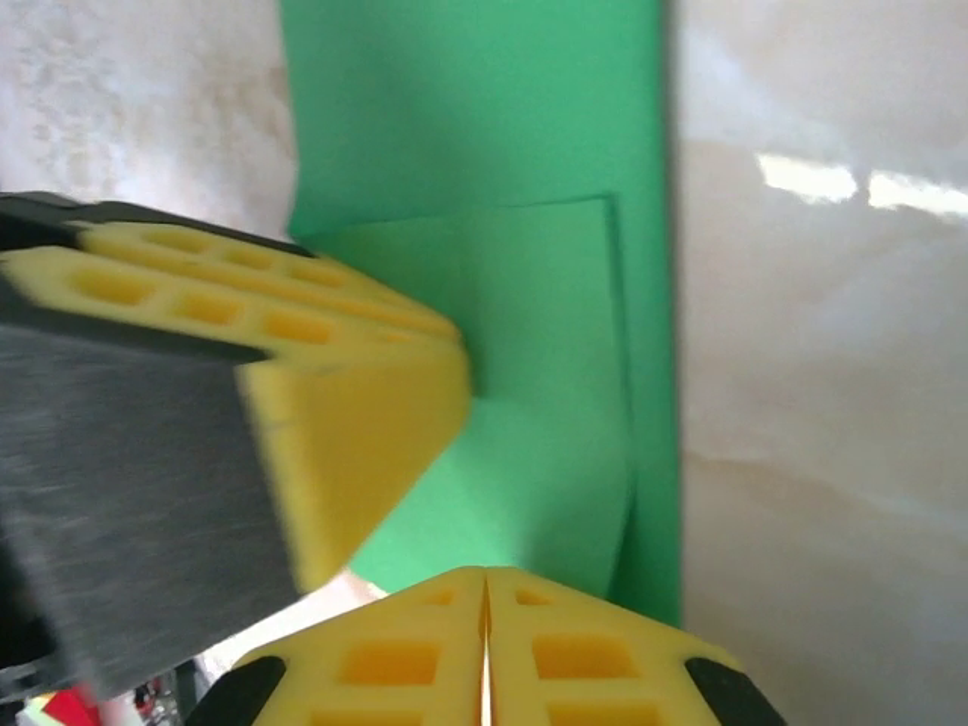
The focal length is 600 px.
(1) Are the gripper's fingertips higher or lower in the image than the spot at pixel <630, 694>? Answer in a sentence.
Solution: In the image, the gripper's fingertips appear higher than the spot at pixel <630, 694>.
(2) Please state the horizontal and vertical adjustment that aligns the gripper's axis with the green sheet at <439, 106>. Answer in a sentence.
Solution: The gripper should go 0.8 cm to the left and 6.9 cm up.
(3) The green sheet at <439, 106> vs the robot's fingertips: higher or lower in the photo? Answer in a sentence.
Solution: The green sheet at <439, 106> is higher in the photo.
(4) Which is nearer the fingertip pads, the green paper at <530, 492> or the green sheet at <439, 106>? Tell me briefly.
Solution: The green paper is nearer.
